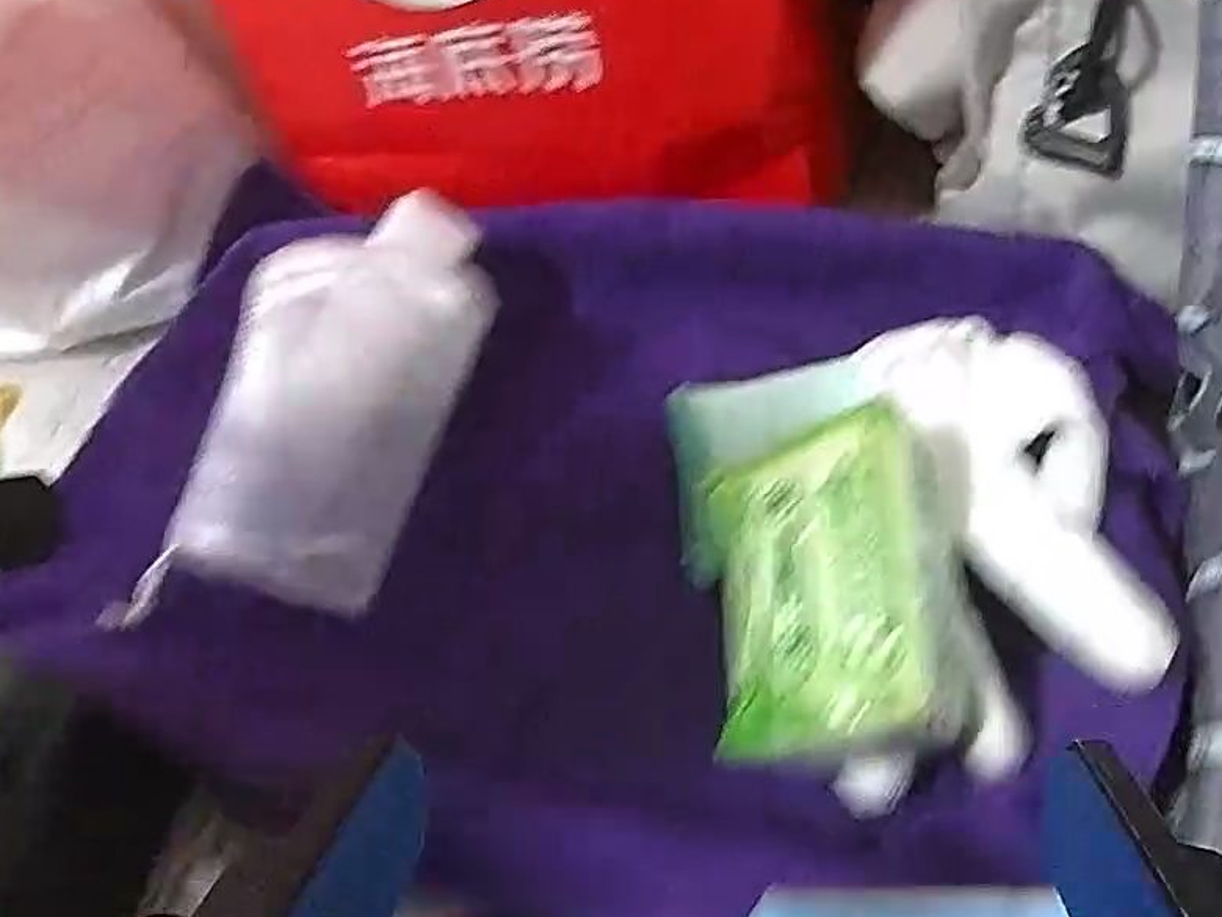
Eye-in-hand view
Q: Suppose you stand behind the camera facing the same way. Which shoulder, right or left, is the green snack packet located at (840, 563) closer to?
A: right
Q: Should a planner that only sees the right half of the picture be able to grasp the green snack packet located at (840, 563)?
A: yes
